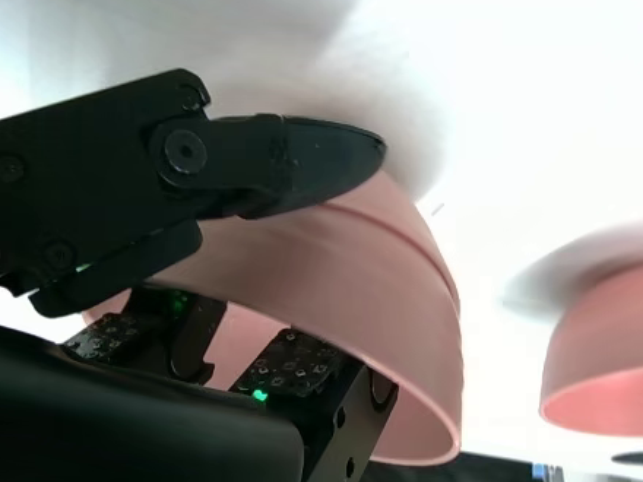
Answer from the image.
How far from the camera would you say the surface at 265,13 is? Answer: About 16.2 centimetres.
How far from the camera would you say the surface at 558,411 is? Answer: About 27.8 centimetres.
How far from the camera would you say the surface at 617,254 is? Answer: About 25.7 centimetres.
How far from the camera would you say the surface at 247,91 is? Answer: About 18.7 centimetres.
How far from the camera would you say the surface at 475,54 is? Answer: About 16.9 centimetres.
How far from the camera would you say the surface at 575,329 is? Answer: About 25.9 centimetres.
